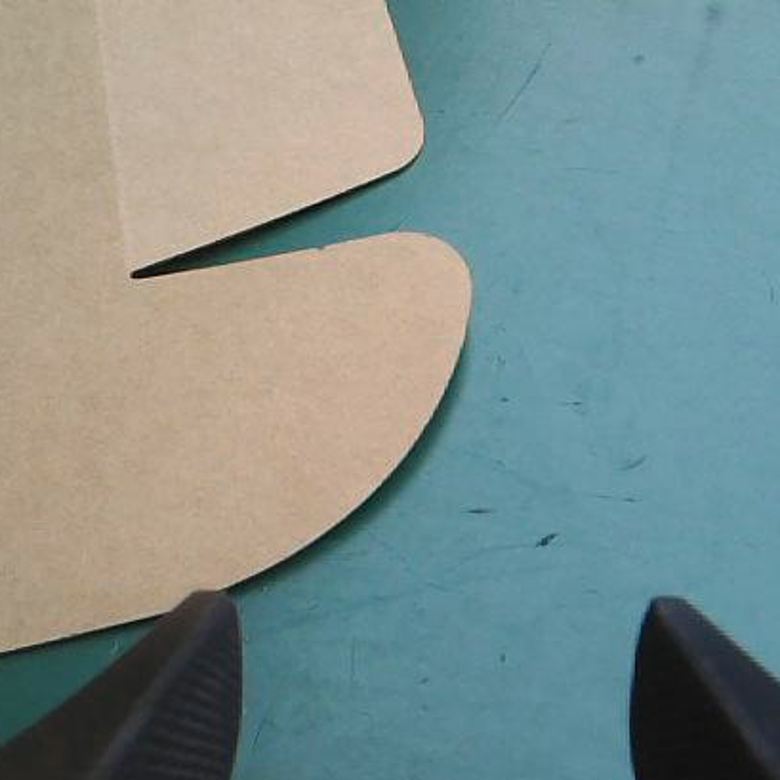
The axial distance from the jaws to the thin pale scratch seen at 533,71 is twenty-four centimetres.
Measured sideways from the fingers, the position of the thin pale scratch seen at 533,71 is three centimetres to the right.
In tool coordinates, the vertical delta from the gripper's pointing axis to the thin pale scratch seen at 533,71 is seven centimetres up.
